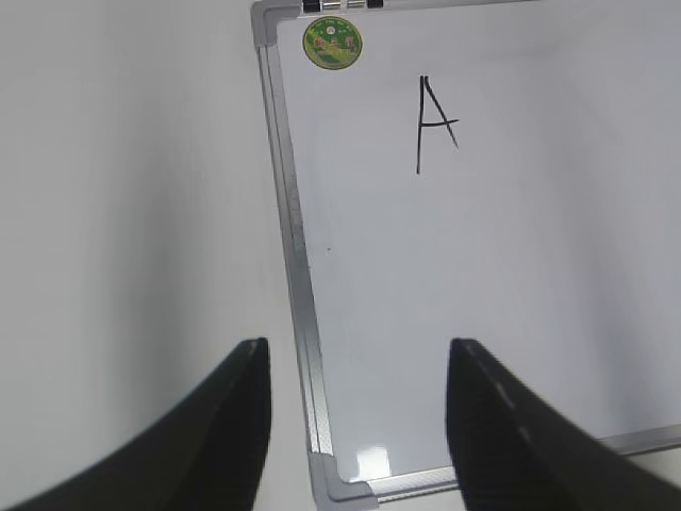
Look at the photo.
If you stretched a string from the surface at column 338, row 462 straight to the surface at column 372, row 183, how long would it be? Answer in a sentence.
The estimated distance from the surface at column 372, row 183 to the surface at column 338, row 462 is 23.2 centimetres.
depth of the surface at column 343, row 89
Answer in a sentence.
The surface at column 343, row 89 sits 48.3 centimetres from the camera.
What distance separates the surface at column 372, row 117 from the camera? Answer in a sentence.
The z-distance from the camera to the surface at column 372, row 117 is 47.9 centimetres.
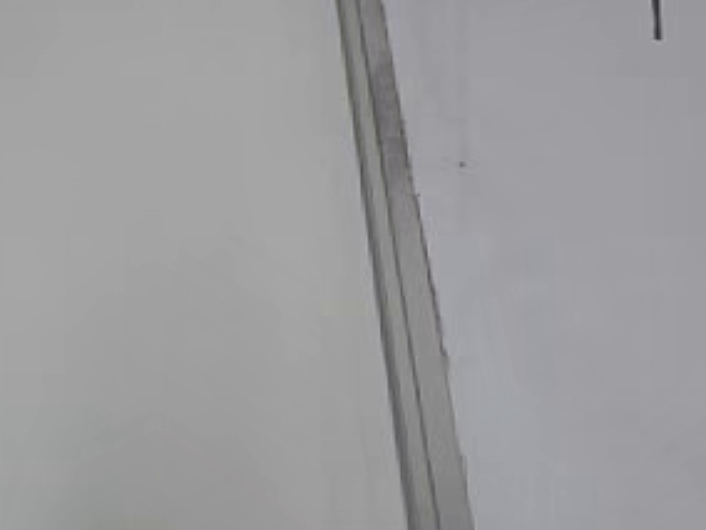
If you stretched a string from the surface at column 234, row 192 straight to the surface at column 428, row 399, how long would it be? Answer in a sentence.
The estimated distance from the surface at column 428, row 399 to the surface at column 234, row 192 is 12.6 centimetres.
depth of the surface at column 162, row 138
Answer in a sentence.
The surface at column 162, row 138 sits 50.2 centimetres from the camera.
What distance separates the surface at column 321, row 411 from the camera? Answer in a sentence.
The z-distance from the camera to the surface at column 321, row 411 is 41.0 centimetres.
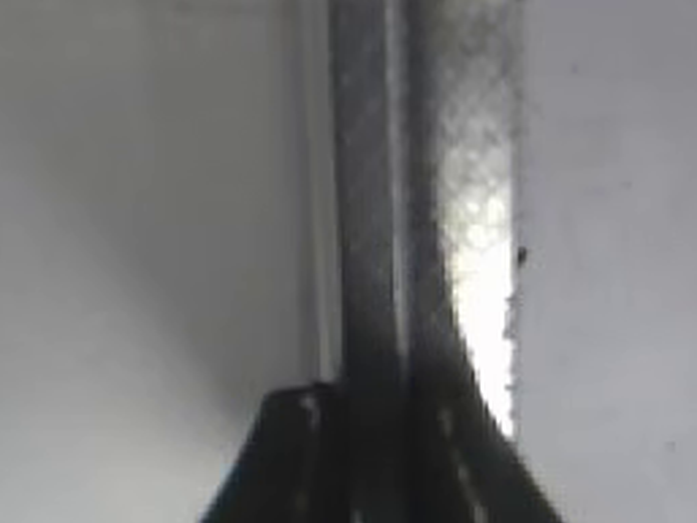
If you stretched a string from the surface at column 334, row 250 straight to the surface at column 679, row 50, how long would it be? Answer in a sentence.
The estimated distance from the surface at column 679, row 50 to the surface at column 334, row 250 is 3.5 centimetres.
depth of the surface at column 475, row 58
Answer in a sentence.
The surface at column 475, row 58 sits 11.5 centimetres from the camera.
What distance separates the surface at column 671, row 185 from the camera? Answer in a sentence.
The z-distance from the camera to the surface at column 671, row 185 is 12.2 centimetres.
